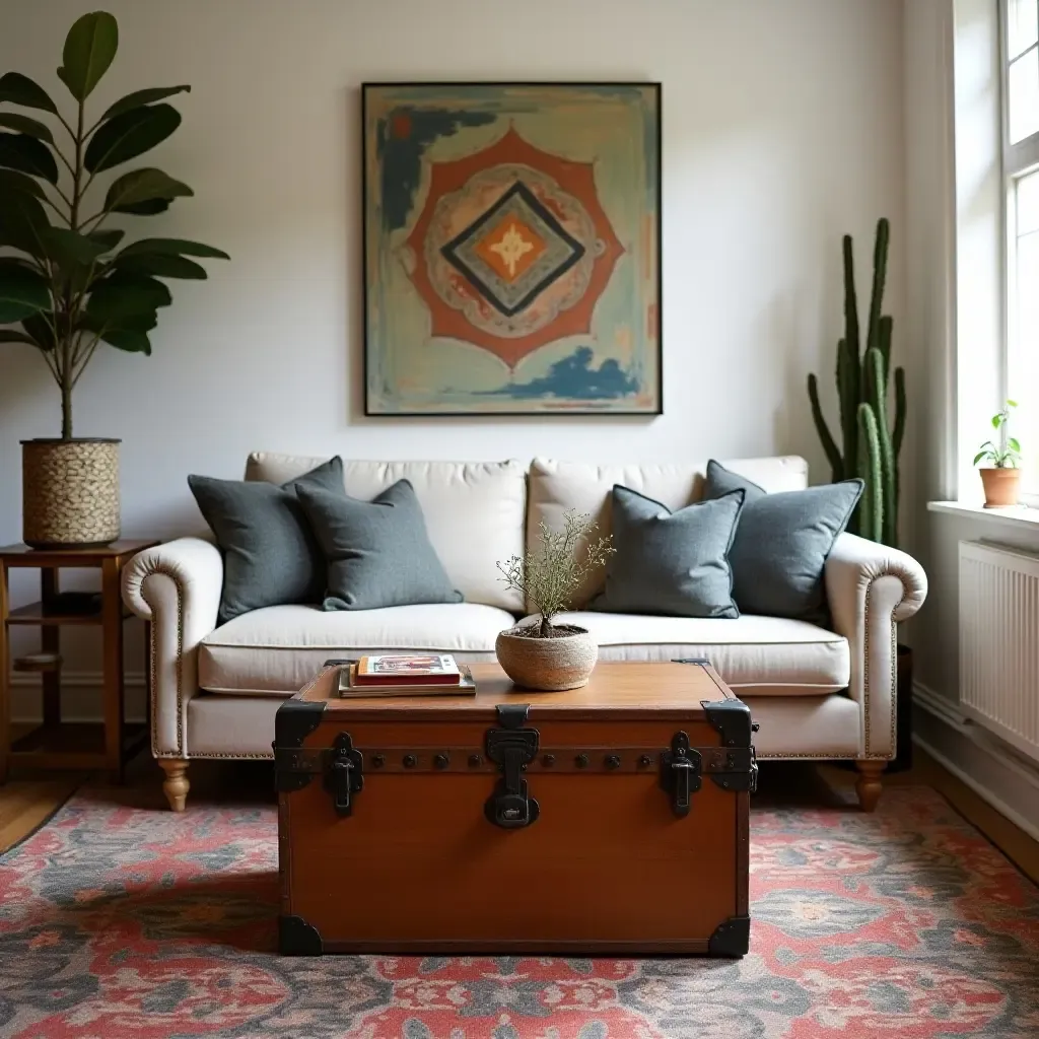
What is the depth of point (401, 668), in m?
2.44
